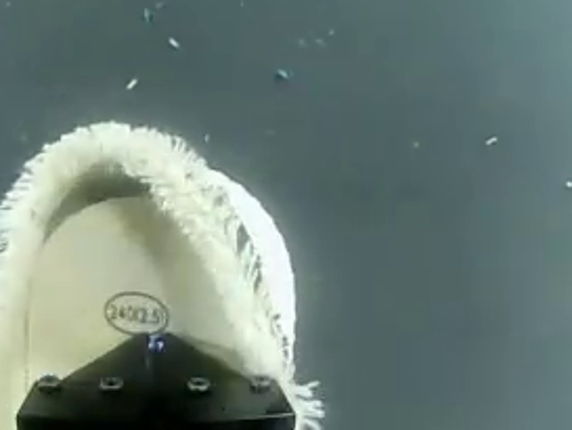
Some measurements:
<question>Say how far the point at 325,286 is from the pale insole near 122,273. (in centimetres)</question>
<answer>6</answer>
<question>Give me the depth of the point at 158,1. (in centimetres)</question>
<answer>13</answer>
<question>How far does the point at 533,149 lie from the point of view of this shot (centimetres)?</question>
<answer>14</answer>
